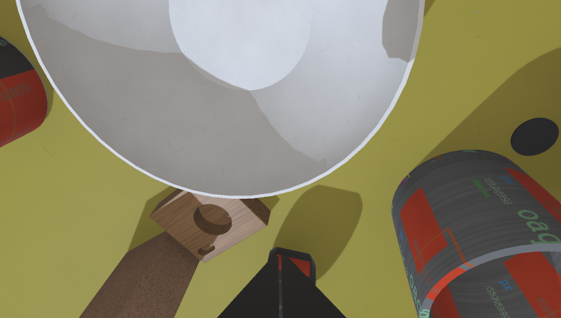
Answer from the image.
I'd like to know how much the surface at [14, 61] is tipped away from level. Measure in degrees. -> around 90°
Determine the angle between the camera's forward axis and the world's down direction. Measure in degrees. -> around 30°
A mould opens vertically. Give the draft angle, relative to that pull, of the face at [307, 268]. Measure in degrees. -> around 5°
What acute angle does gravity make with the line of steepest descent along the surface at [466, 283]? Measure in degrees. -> around 1°
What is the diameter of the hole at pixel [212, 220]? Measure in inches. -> around 1 in
